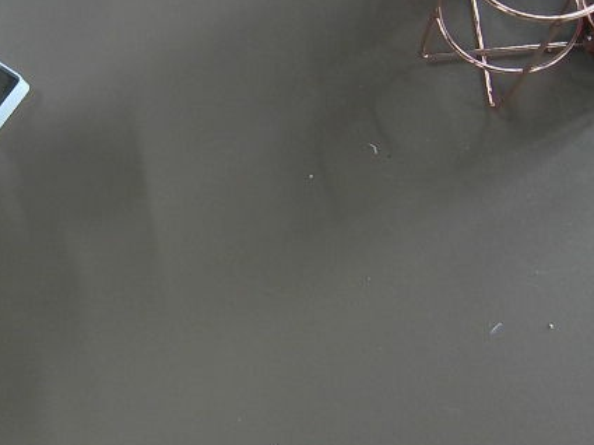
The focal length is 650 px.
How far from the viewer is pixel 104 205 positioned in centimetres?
42.8

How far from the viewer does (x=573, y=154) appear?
434 mm

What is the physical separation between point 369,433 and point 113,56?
30.4cm

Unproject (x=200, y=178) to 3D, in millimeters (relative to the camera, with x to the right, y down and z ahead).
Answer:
(-65, -30, 432)

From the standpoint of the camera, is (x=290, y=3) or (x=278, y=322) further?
(x=290, y=3)

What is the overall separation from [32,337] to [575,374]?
0.336 m

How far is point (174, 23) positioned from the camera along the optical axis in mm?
457

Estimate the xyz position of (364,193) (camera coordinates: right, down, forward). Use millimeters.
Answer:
(44, -19, 429)

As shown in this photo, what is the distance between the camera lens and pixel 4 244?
0.423 metres

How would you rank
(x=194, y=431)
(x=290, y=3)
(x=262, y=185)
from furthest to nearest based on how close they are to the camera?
(x=290, y=3) > (x=262, y=185) > (x=194, y=431)

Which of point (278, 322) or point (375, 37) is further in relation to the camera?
point (375, 37)

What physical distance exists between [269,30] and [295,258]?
16.4cm

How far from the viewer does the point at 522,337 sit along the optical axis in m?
0.408

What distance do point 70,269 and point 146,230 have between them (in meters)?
0.055

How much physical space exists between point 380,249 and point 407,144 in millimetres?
74

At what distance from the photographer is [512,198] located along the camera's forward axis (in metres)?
0.428

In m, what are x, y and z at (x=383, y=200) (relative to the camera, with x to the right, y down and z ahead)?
(0.056, -0.014, 0.428)

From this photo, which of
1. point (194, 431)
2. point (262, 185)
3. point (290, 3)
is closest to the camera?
point (194, 431)

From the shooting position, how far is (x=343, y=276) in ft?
1.369

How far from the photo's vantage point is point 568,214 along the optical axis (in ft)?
1.396

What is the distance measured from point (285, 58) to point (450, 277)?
18.5 centimetres

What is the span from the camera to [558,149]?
43.5cm

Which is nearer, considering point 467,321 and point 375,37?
point 467,321
